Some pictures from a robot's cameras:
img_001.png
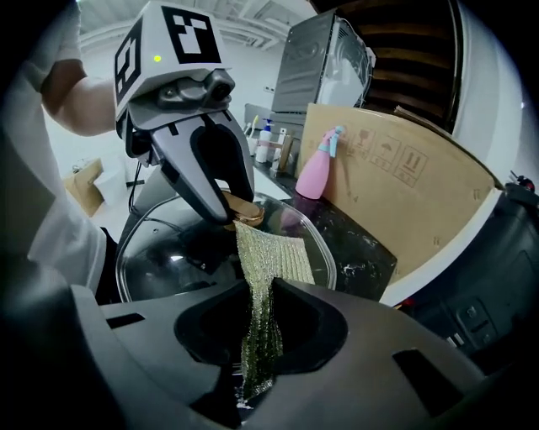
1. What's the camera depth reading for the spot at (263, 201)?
Approx. 29.1 cm
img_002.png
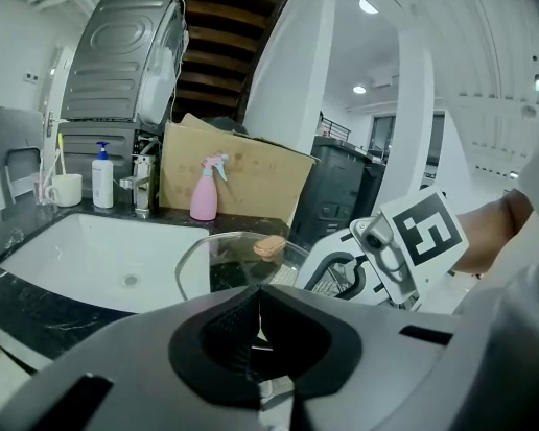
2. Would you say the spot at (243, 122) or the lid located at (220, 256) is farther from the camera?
The spot at (243, 122)
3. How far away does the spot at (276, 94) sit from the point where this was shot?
Approx. 108.8 cm
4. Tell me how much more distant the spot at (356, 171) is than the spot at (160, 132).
Approx. 33.1 cm
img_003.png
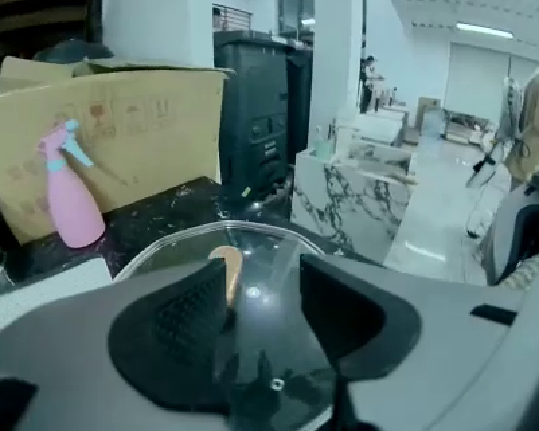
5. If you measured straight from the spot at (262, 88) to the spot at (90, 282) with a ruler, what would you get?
Approx. 104.4 cm
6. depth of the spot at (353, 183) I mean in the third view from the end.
Approx. 28.9 cm
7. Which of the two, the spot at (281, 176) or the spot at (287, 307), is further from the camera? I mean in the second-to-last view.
The spot at (281, 176)
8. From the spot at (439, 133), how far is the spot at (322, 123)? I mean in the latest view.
Approx. 504.2 cm
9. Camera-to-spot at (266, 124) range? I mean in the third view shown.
Approx. 104.1 cm
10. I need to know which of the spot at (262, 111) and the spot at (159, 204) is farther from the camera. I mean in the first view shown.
The spot at (262, 111)
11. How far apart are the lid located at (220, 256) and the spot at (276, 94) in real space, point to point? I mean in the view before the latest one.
Approx. 132.8 cm
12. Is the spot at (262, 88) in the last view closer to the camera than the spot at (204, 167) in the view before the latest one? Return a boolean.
False
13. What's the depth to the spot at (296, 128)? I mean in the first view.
Approx. 73.8 cm
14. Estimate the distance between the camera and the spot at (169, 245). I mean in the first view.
Approx. 15.1 cm
